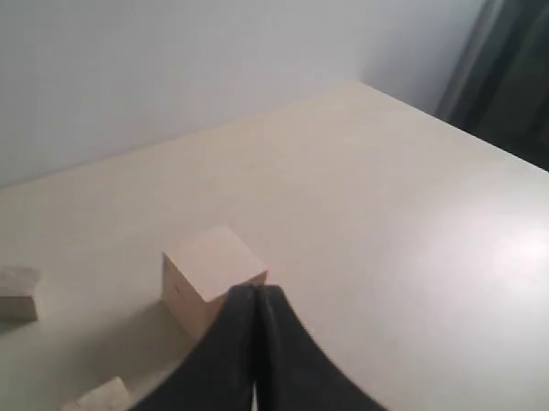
### Along the approach direction, how far is the small pale wooden cube near [15, 289] past the fingertips?
0.291 meters

### What is the remaining forward travel for the fingers to reach the grained light-wood cube near [213, 262]?
0.307 meters

### how far left or right do the fingers have to go to be in line with the small pale wooden cube near [15, 289]
left by 0.240 meters

### What lateral offset do the fingertips have to make up to be aligned with the grained light-wood cube near [213, 262]?
left by 0.044 meters

